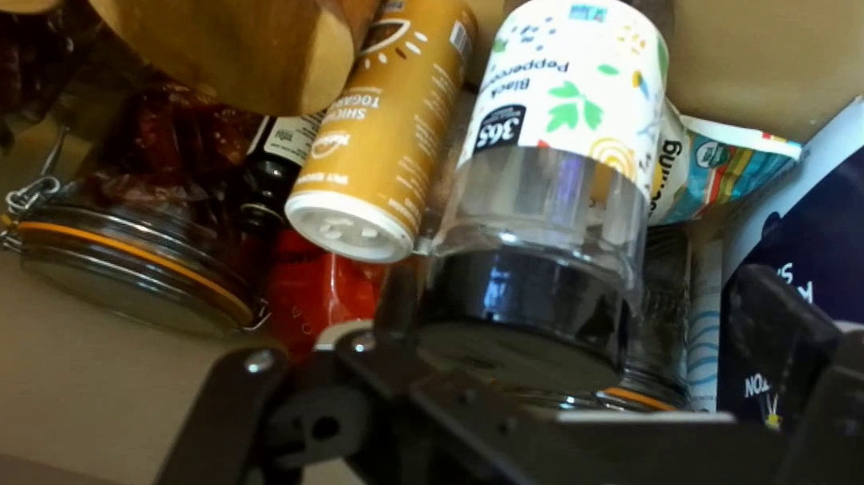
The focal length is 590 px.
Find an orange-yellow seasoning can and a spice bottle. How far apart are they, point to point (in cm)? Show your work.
Orange-yellow seasoning can: pixel (354, 205), depth ~ 20.2 cm
Spice bottle: pixel (539, 241), depth ~ 15.7 cm
Offset across the image ~ 6.0 cm
Depth offset = 20.2 - 15.7 = 4.5 cm
Straight-line distance = sqrt(offset across the image**2 + depth offset**2) = sqrt(6.0**2 + 4.5**2) = 7.5 cm
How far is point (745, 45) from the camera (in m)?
0.23
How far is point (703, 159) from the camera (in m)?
0.28
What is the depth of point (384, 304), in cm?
13.3
